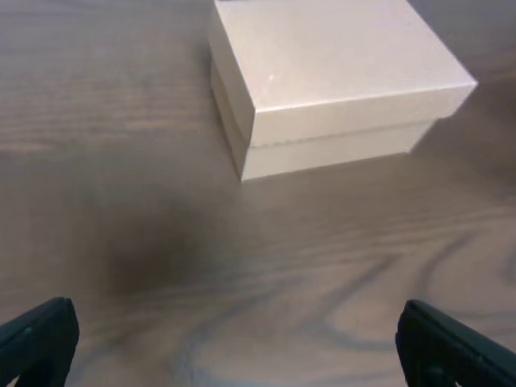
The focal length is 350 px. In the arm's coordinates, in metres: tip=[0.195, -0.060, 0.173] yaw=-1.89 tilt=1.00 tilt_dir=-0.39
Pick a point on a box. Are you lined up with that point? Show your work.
Box: pixel (338, 76)
Where the gripper would land if lowered vertically: (206, 370)
Gap right in the picture ≈ 0.089 m
Gap up in the picture ≈ 0.197 m
Picture right, in the arm's axes = (cos(yaw), sin(yaw)) = (cos(-1.89), sin(-1.89)) = (-0.314, -0.949)
Picture up, in the arm's axes = (-sin(yaw), cos(yaw)) = (0.949, -0.314)
Move = gap right × picture right + gap up × picture up = 0.089 × (-0.314, -0.949) + 0.197 × (0.949, -0.314) = (0.159, -0.146) m
New position = tip + move = (0.195, -0.060) + (0.159, -0.146) = (0.354, -0.206) m
Distance to move = √(0.159² + (-0.146)²) = 0.216 m
Lined up (within 0.02 m)? 0.216 ≥ 0.02, so no
